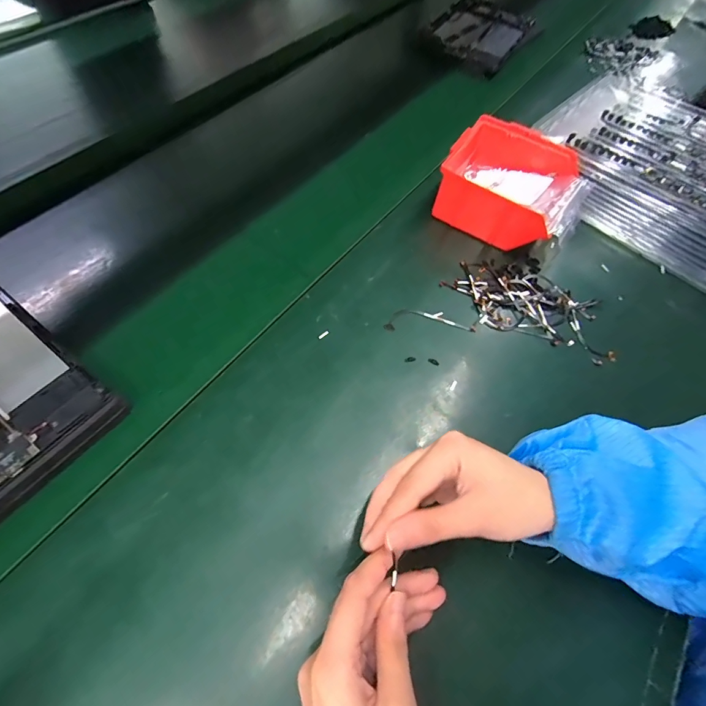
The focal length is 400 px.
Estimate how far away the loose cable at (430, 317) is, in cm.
40.6
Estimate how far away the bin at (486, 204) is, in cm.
46.0
